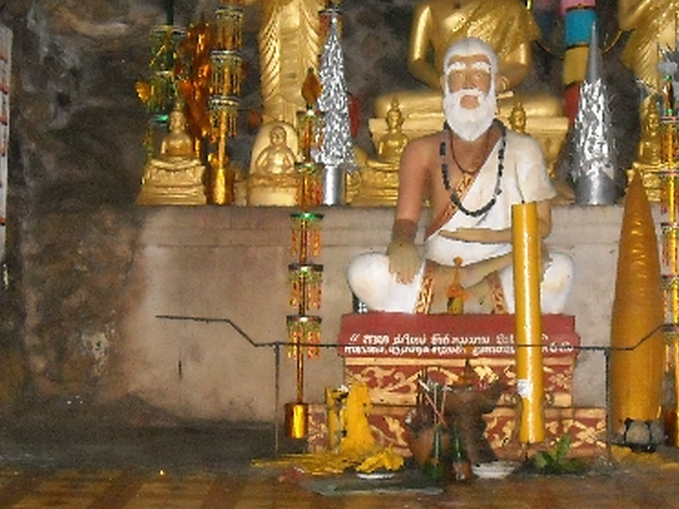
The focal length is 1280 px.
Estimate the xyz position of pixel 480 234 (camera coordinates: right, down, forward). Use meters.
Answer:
(0.59, -0.08, 5.29)

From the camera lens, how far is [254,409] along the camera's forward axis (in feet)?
20.3

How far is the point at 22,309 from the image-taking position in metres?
6.36

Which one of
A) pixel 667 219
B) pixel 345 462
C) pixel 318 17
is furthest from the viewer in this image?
pixel 318 17

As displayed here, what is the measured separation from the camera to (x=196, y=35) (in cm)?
664

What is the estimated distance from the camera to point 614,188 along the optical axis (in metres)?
6.16

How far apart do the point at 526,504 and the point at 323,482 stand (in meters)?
0.73

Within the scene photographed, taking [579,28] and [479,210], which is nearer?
[479,210]

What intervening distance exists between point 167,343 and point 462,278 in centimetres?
173

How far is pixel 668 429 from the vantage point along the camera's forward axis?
5279mm

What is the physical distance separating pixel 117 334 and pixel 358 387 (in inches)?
75.8

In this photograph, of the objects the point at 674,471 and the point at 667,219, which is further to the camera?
the point at 667,219

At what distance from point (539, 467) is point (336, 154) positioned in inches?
92.3

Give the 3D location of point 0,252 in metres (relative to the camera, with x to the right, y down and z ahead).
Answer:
(-1.55, 0.00, 6.06)

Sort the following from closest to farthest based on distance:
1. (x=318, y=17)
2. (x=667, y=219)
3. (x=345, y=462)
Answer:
(x=345, y=462) < (x=667, y=219) < (x=318, y=17)

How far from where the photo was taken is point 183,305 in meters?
6.28

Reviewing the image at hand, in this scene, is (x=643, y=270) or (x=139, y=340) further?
(x=139, y=340)

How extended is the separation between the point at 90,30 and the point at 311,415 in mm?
2858

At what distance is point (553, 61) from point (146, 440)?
320 cm

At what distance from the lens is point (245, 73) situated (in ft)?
23.3

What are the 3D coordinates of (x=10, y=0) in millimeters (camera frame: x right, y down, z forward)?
(-1533, -1182, 6224)

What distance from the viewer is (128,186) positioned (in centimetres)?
683

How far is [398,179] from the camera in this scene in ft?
18.8
